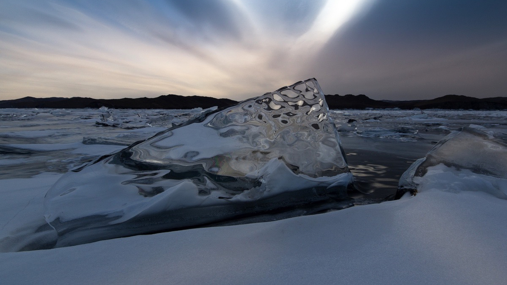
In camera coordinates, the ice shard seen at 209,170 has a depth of 1.02 m.
